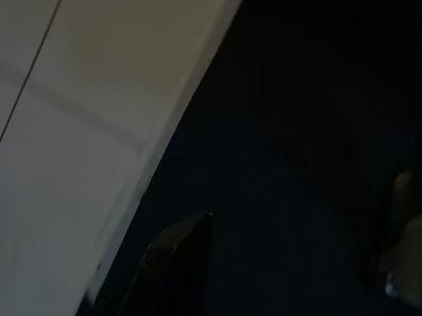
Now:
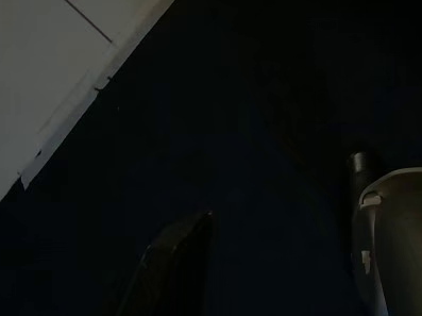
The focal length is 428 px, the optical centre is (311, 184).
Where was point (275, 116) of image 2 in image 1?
[314, 177]
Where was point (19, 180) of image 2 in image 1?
[85, 297]
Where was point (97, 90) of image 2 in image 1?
[140, 194]
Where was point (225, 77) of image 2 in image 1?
[259, 152]
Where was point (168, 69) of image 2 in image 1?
[203, 158]
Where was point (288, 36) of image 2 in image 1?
[309, 101]
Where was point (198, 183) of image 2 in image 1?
[255, 257]
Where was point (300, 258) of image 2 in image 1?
[368, 304]
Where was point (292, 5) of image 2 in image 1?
[307, 71]
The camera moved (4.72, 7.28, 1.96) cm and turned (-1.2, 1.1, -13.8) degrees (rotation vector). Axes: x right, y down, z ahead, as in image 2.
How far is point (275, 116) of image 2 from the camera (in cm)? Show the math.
In image 1: (314, 177)
Lens distortion: small
Corrected for the turn = (314, 177) rotated by (1.2, -1.1, 13.8) degrees = (309, 168)
Shift in y = 168 − 116 = 52 px
Pixels from centre = 168 − 184 = -16 px
Depth = (focal length × move down − pixels from centre × move ahead) ÷ shift = (428 × 7.28 − (-16) × 1.96) ÷ 52 = (3115.84 − (-31.36)) ÷ 52 = 3147.2 ÷ 52 = 60.5 cm
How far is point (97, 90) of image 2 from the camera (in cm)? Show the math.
In image 1: (140, 194)
Lens distortion: small
Corrected for the turn = (140, 194) rotated by (1.2, -1.1, 13.8) degrees = (134, 143)
Shift in y = 143 − 90 = 53 px
Pixels from centre = 143 − 184 = -41 px
Depth = (focal length × move down − pixels from centre × move ahead) ÷ shift = (428 × 7.28 − (-41) × 1.96) ÷ 53 = (3115.84 − (-80.36)) ÷ 53 = 3196.2 ÷ 53 = 60.3 cm
